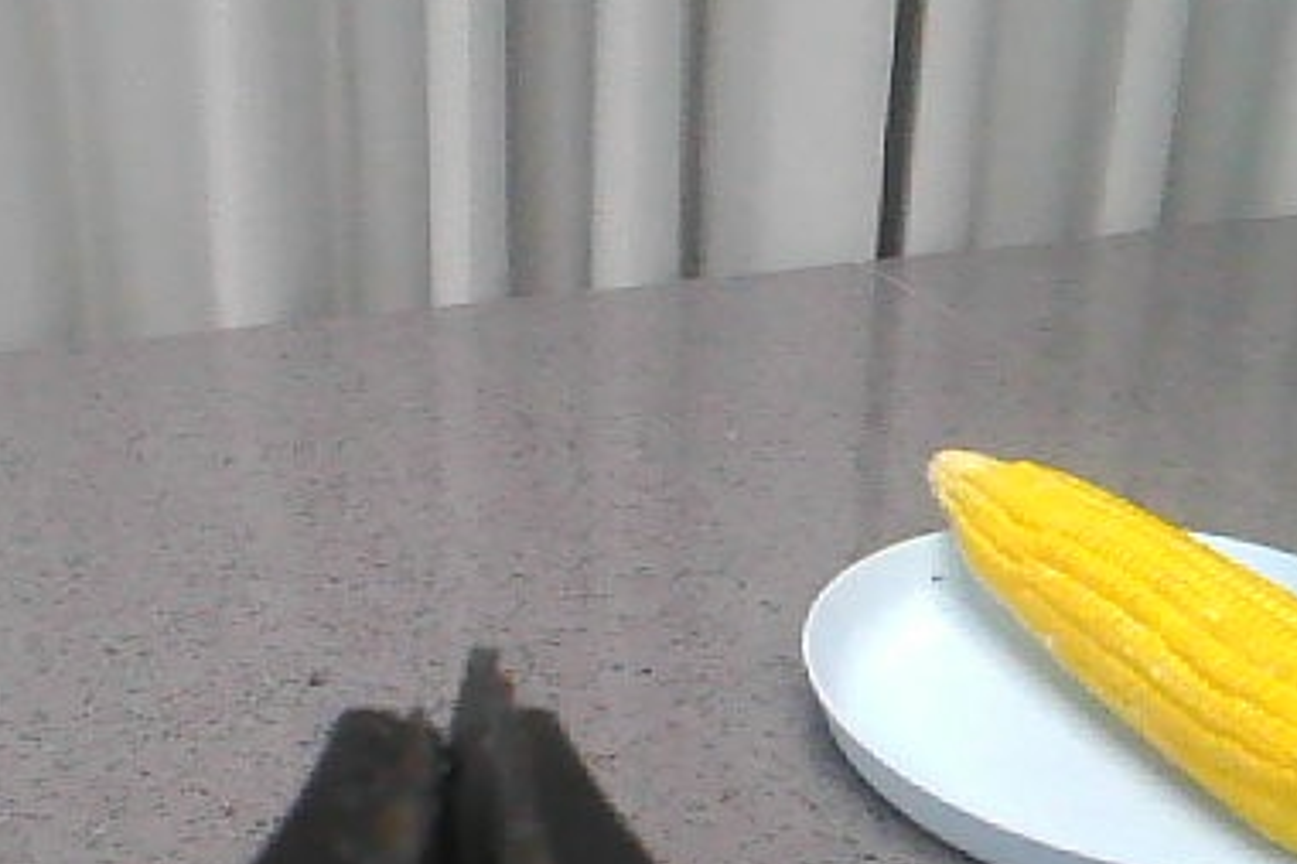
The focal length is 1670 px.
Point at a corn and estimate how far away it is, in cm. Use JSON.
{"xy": [1257, 694], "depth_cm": 39.9}
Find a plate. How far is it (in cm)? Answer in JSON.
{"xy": [947, 708], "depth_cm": 46.3}
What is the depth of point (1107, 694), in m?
0.441
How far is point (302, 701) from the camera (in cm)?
48.5
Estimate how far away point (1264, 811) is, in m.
0.394
